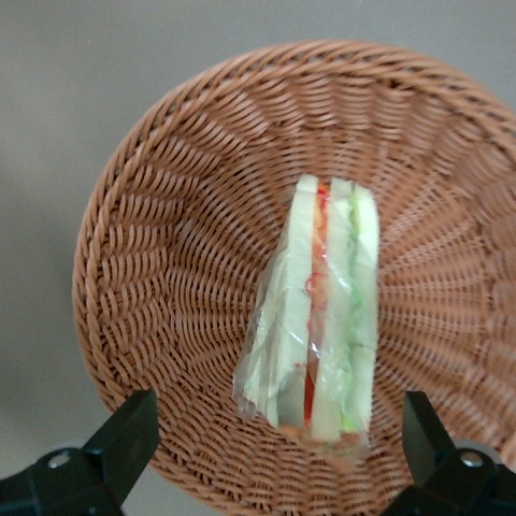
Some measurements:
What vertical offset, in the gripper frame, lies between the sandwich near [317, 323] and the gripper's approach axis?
Just 2.2 centimetres up.
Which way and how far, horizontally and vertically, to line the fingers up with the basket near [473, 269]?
Correction is 11.6 centimetres right and 3.0 centimetres up.
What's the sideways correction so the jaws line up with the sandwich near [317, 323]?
Looks like 1.4 centimetres right.
